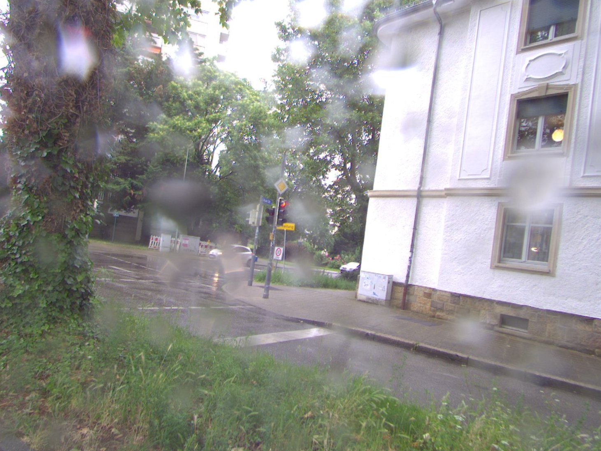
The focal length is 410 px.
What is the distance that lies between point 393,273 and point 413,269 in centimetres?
73

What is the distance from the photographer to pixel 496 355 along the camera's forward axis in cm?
841

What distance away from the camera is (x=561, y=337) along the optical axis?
10429mm

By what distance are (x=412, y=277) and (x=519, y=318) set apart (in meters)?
3.34

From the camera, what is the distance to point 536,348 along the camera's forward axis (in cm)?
1016

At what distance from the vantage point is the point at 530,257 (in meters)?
11.7

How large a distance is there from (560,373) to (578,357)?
2407 millimetres

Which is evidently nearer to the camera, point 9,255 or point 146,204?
point 9,255

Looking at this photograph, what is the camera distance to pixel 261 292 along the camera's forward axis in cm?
1457

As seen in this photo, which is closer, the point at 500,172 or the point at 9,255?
the point at 9,255

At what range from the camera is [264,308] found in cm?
1115

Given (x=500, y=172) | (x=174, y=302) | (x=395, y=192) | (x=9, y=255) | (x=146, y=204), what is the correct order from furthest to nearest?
1. (x=146, y=204)
2. (x=395, y=192)
3. (x=500, y=172)
4. (x=174, y=302)
5. (x=9, y=255)

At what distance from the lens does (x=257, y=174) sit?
1382 inches

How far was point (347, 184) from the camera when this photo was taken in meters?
24.7

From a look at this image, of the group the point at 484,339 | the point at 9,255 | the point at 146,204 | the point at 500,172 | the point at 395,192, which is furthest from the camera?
the point at 146,204

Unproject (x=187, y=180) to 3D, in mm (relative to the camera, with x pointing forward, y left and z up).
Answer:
(34780, 9866, 3727)

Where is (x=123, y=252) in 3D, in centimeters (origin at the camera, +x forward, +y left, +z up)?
(2741, 1236, -178)

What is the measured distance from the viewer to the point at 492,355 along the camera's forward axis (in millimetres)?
8302

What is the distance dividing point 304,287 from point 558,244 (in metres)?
9.32

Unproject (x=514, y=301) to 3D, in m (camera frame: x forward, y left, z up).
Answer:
(11.34, -5.76, -2.00)

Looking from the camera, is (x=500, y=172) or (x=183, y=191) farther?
(x=183, y=191)

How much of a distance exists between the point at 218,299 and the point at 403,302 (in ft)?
20.2

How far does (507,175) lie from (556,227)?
1.85 metres
